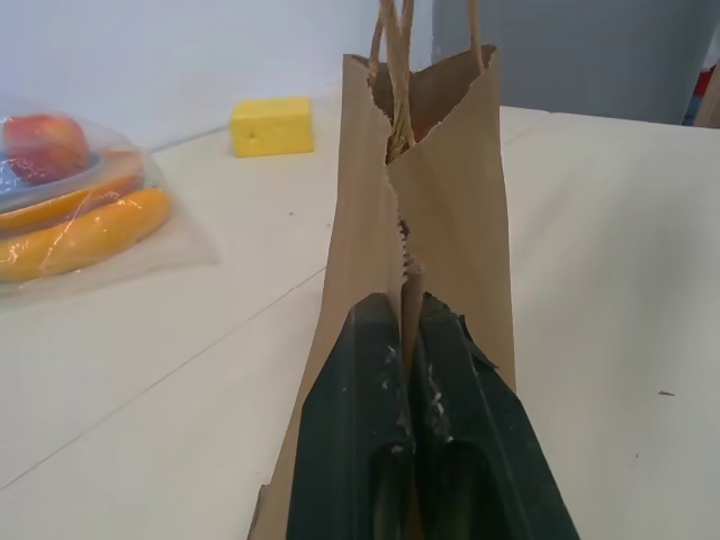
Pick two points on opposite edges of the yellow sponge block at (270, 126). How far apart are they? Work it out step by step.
Actual size: about 10.6 cm
Opposite edges: (231, 129), (311, 124)
Apparent size = sqrt((311 - 231)^2 + (129 - 124)^2) = 80 px
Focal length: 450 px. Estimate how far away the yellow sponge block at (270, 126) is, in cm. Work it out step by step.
Distance from the camera = focal length * actual size / apparent size = 450 * 10.6 / 80 = 59.6 cm
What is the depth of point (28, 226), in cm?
35.2
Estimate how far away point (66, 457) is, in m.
0.229
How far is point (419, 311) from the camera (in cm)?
7.6
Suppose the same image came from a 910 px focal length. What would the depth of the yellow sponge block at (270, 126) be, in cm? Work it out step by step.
Distance from the camera = focal length * actual size / apparent size = 910 * 10.6 / 80 = 120.6 cm
